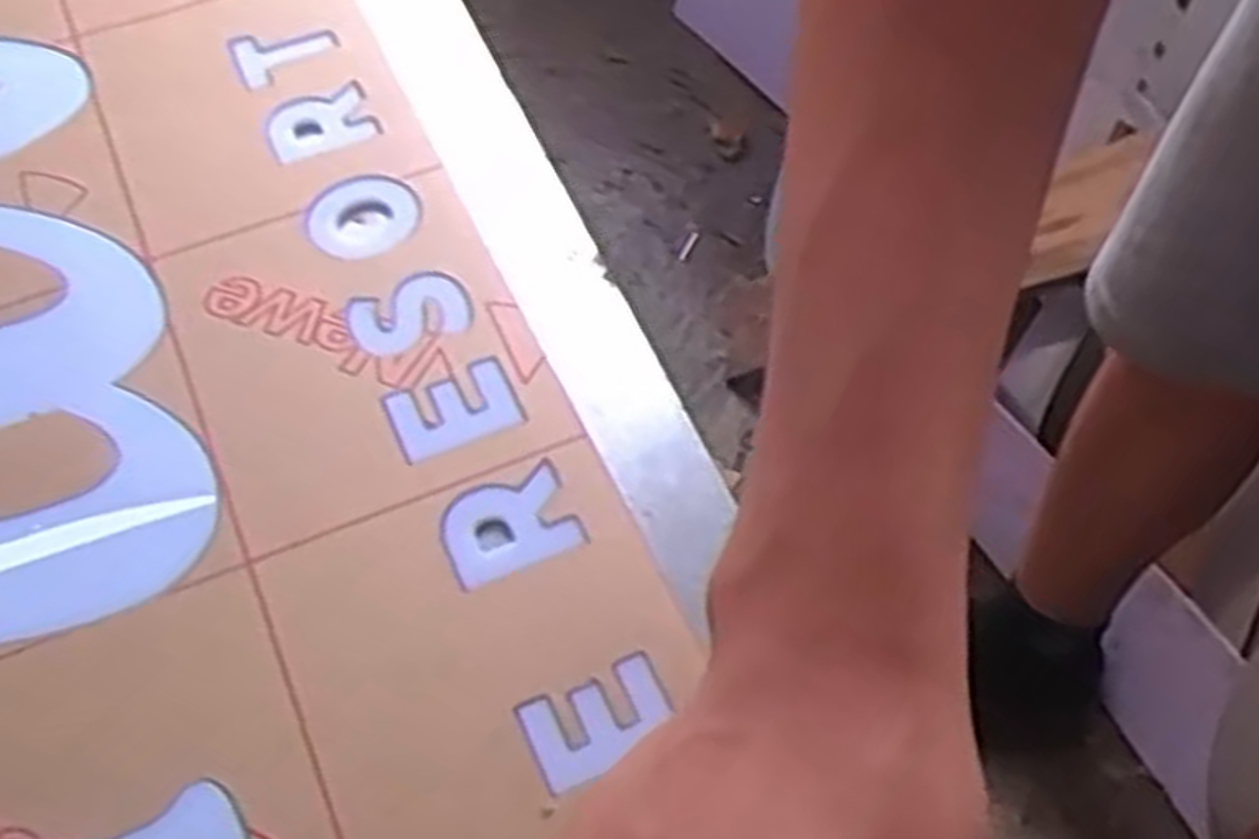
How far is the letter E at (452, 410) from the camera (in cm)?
31.2
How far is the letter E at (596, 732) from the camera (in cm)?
26.9
